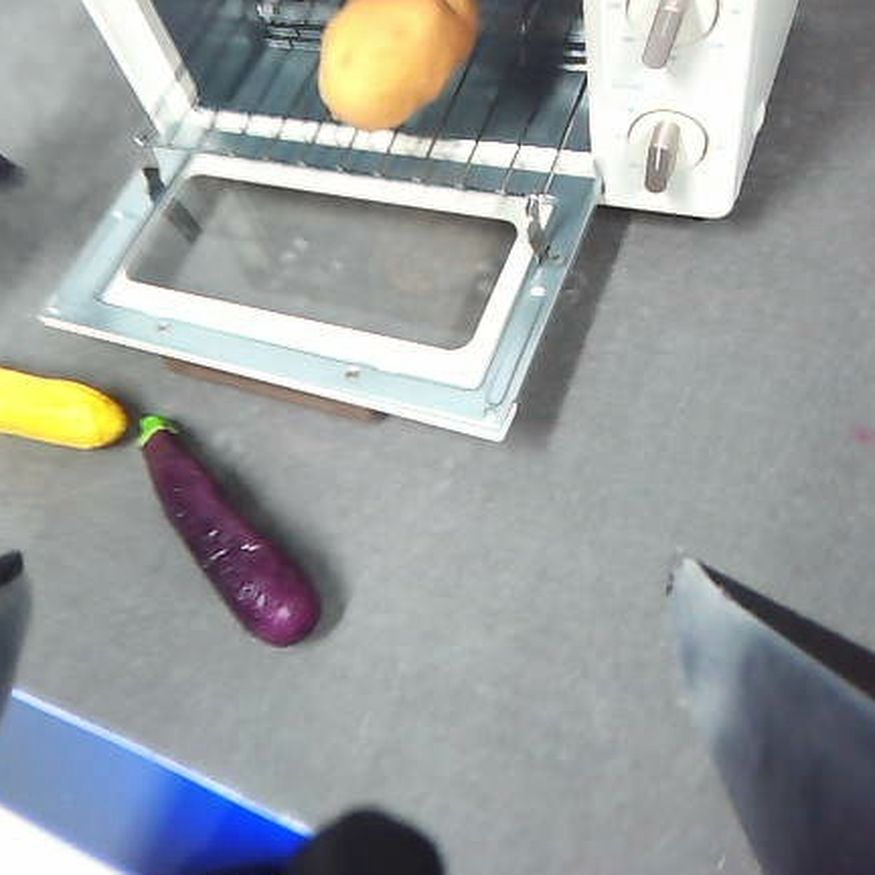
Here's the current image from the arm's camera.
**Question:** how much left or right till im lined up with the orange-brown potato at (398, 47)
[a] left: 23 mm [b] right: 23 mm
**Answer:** [b] right: 23 mm

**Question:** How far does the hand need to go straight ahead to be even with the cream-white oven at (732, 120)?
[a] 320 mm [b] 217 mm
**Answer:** [a] 320 mm

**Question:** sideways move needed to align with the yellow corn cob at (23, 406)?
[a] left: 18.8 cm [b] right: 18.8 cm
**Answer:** [a] left: 18.8 cm

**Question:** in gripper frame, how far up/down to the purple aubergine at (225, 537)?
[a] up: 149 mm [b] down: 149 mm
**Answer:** [b] down: 149 mm

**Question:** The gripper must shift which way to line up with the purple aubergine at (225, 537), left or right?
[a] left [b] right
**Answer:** [a] left

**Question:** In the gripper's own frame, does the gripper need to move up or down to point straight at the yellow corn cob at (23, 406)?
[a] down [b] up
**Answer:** [a] down

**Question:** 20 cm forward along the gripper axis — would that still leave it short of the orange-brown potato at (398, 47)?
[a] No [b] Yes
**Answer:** [b] Yes

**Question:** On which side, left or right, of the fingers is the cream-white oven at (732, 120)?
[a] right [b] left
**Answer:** [a] right

